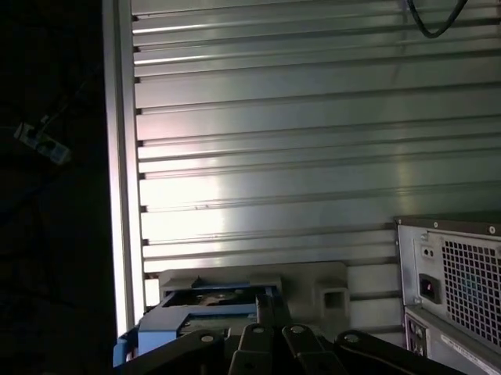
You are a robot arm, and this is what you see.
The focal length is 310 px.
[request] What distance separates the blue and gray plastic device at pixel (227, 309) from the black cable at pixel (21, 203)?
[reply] 130.0 cm
